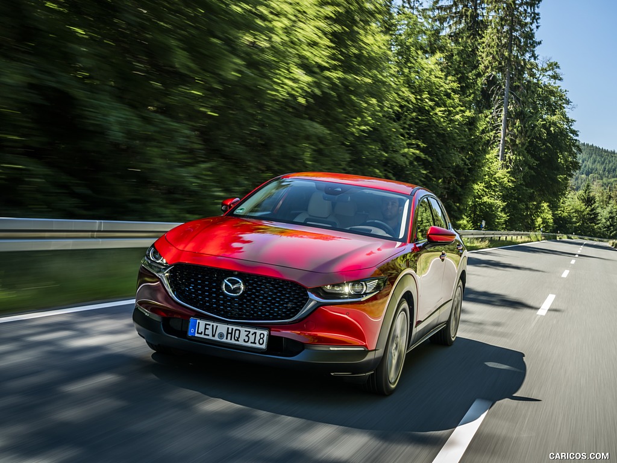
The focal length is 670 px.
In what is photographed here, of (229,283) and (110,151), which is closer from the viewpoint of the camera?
(229,283)

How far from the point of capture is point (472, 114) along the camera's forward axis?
26.5m

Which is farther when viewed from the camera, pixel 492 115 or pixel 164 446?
pixel 492 115

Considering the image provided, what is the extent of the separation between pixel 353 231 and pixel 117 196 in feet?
20.4

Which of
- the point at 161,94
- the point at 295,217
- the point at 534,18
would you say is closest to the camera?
the point at 295,217

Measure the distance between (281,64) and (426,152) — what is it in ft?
42.3

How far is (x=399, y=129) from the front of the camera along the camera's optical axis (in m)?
19.9

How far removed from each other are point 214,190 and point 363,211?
696 cm

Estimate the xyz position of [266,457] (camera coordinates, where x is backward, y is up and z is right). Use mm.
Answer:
(-3361, -1125, -209)

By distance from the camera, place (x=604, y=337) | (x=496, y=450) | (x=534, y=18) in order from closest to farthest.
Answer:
(x=496, y=450) → (x=604, y=337) → (x=534, y=18)

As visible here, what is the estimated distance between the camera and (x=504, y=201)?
50.2 metres

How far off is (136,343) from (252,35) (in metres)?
7.20

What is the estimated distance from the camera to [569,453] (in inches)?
161

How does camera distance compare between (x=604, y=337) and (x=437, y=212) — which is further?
(x=604, y=337)

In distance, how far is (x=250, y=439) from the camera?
356 centimetres

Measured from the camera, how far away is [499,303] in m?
10.9

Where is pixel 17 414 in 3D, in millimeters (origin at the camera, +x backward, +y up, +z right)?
(-3477, -943, -1498)

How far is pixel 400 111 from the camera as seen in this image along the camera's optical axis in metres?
23.5

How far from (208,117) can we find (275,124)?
6.46ft

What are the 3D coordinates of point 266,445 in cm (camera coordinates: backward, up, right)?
(-351, -111, -22)

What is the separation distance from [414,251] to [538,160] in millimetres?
49981

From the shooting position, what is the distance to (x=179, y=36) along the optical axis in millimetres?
9742

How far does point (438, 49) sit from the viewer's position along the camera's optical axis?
91.2ft
